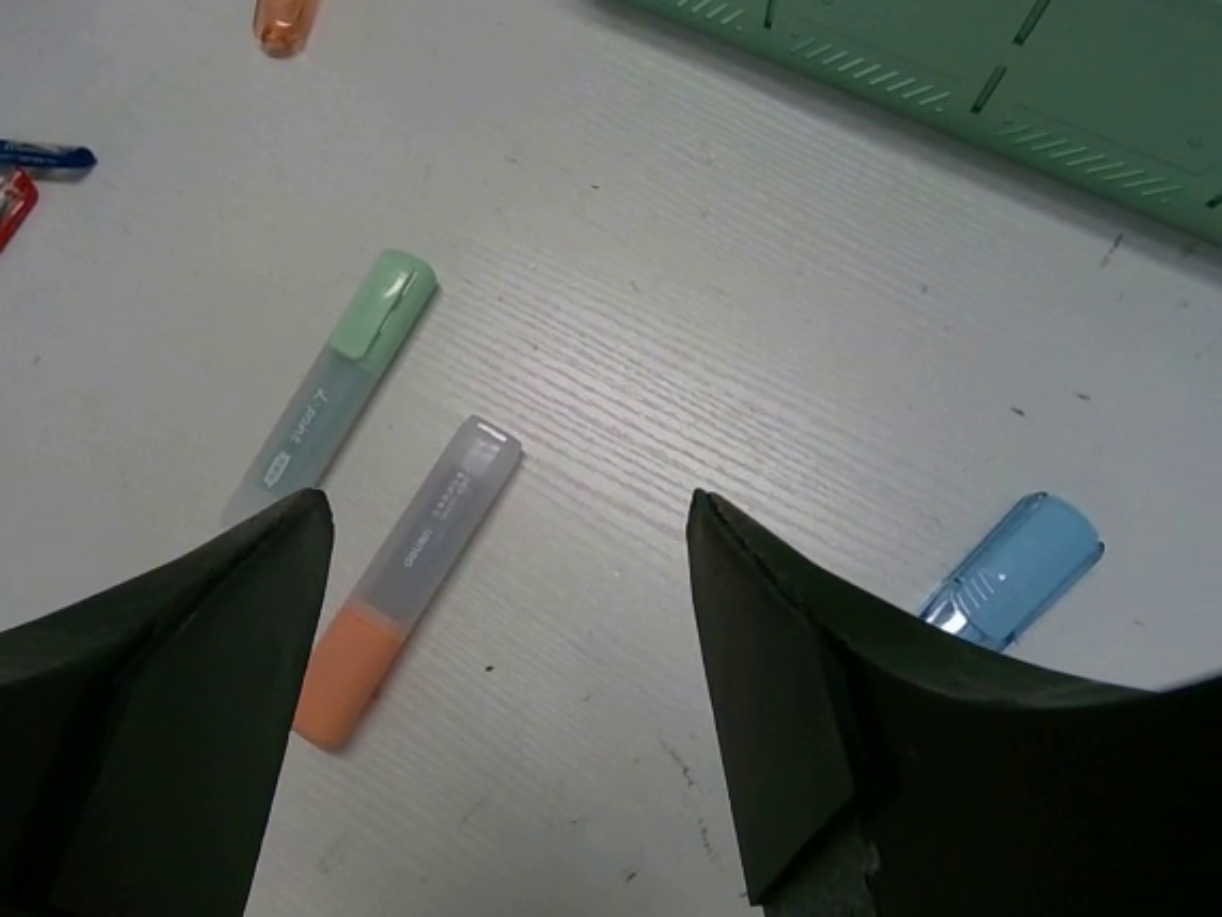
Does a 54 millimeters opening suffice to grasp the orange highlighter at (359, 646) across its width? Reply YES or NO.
YES

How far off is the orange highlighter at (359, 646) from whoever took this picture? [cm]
The camera is 27.0 centimeters from the orange highlighter at (359, 646).

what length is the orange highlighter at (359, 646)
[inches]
Around 4.6 inches, longest side.

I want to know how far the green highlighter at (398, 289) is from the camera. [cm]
That's 30.1 centimeters.

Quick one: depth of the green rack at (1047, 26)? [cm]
The depth is 24.6 centimeters.

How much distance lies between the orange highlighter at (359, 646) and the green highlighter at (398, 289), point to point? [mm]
Best guess: 124 millimeters.

